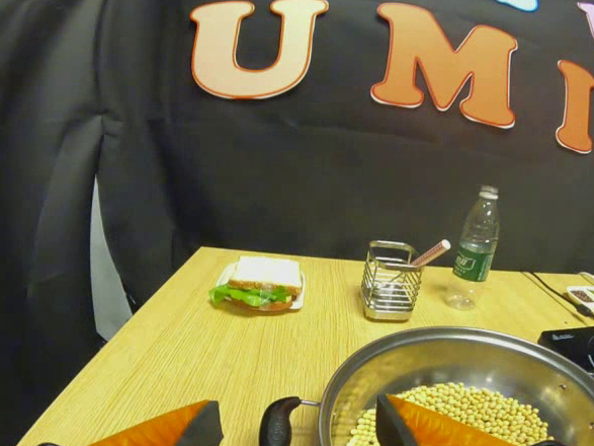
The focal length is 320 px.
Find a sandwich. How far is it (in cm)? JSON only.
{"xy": [263, 284], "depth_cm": 45.0}
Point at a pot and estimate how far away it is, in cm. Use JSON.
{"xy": [430, 355], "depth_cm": 29.5}
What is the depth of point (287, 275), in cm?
48.1
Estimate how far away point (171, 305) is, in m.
0.442
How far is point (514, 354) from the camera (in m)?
0.271
